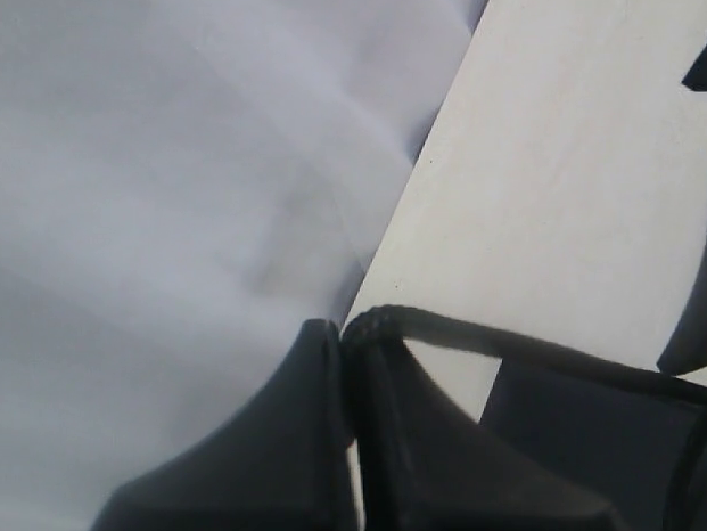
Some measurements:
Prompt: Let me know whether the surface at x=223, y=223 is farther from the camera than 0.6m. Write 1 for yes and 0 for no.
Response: 0

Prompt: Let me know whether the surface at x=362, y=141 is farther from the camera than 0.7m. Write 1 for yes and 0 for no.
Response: 0

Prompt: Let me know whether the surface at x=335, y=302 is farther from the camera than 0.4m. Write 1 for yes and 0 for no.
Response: 1

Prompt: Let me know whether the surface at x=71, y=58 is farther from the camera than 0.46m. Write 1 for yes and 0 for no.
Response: 0

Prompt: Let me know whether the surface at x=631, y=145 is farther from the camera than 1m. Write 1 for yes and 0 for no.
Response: 0

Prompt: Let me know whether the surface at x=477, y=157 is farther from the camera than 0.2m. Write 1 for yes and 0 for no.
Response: 1

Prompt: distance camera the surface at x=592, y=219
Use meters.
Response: 0.443m.

